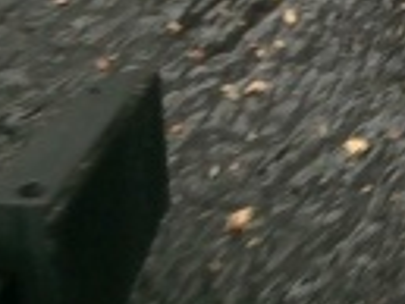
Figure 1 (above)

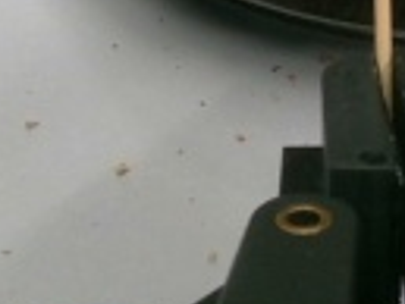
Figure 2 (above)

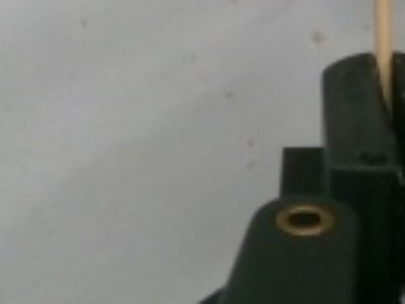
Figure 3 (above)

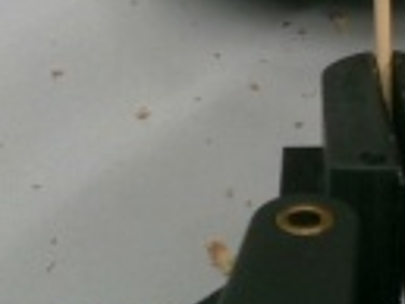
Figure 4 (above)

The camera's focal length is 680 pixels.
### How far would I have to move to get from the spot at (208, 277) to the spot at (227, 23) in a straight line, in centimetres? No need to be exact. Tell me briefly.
Roughly 7 cm.

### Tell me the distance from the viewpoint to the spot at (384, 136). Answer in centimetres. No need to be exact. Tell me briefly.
The camera is 8 cm from the spot at (384, 136).

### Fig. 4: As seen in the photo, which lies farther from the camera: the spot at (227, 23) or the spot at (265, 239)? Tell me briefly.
Looks like the spot at (227, 23).

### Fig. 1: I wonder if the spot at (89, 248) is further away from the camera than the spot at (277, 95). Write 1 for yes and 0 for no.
0

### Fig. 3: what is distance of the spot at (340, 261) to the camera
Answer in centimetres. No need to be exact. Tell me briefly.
Looks like 6 cm.

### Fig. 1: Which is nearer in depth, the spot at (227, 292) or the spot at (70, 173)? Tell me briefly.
The nearer one is the spot at (70, 173).

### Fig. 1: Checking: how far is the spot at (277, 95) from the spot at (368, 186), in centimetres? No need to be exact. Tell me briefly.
Roughly 3 cm in a straight line.

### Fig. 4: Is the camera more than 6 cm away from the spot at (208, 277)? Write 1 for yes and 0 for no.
1

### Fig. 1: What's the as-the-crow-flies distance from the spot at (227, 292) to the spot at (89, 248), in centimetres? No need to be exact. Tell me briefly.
I get 6 cm.

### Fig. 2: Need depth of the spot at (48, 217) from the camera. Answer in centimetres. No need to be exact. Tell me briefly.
15 cm or so.

